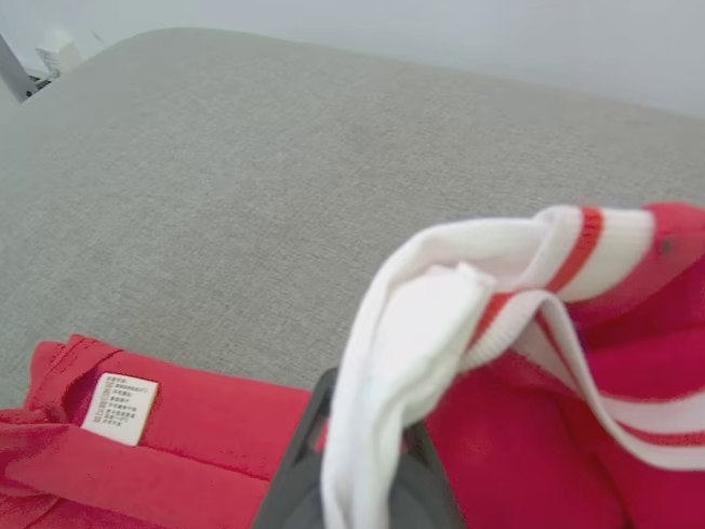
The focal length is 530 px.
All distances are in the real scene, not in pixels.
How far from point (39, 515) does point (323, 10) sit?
2.231 feet

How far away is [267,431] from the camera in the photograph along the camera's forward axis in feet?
0.710

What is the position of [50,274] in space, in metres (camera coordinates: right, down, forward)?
(-0.190, 0.007, 0.339)

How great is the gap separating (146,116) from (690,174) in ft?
1.279

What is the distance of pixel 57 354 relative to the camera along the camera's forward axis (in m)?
0.260

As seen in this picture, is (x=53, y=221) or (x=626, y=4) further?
(x=626, y=4)

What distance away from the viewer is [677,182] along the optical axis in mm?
284

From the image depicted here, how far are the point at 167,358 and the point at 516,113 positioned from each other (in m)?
0.263

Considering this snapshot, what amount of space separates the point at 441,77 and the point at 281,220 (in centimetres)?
17.9

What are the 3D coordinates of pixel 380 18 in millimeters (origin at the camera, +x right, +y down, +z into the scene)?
(32, -292, 690)

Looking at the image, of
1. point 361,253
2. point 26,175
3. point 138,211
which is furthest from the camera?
point 26,175

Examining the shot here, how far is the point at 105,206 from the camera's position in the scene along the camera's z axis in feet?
1.229

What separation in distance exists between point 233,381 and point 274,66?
31.8cm

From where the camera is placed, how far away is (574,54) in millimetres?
569

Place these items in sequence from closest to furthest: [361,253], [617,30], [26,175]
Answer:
[361,253] < [26,175] < [617,30]

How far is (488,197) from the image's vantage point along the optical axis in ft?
0.980

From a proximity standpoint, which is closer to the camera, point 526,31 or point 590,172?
point 590,172

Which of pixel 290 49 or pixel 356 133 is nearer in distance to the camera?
pixel 356 133

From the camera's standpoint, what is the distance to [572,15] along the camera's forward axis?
1.797 ft

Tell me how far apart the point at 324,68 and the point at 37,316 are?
28.3cm

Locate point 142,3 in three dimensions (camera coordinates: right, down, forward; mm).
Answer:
(-352, -429, 966)

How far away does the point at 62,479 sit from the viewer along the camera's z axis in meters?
0.215

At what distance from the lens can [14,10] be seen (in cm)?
111.8
